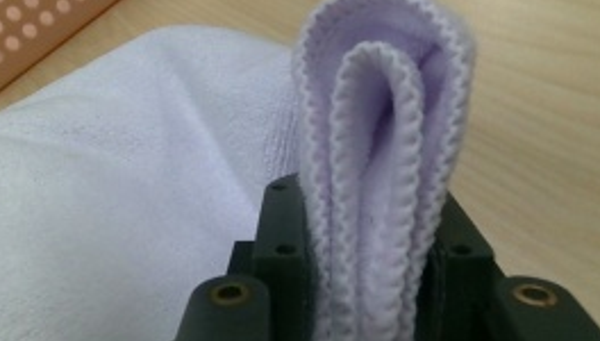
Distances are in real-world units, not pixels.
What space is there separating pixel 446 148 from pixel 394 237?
0.057 ft

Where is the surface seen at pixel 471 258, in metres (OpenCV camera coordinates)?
(0.026, 0.013, 0.074)

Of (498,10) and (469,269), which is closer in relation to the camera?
(469,269)

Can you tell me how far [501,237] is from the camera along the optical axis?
177mm

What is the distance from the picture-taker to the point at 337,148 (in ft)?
0.289

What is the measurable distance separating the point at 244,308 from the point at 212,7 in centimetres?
30.6

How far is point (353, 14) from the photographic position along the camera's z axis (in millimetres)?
90

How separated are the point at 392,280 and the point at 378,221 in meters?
0.010

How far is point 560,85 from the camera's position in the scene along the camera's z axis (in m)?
0.208

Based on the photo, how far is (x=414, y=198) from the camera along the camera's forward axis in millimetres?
82

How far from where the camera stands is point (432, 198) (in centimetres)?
8.3

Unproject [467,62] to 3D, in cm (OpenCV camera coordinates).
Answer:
(2.8, -1.8, 8.3)

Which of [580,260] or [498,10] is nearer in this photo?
[580,260]

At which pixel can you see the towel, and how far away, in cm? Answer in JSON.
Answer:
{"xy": [373, 244], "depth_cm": 8.4}

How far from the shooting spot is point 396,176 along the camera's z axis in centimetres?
8.3

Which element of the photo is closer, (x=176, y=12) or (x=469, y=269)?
(x=469, y=269)

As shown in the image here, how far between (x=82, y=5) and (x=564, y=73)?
13.18 inches

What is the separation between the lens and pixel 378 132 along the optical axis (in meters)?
0.091
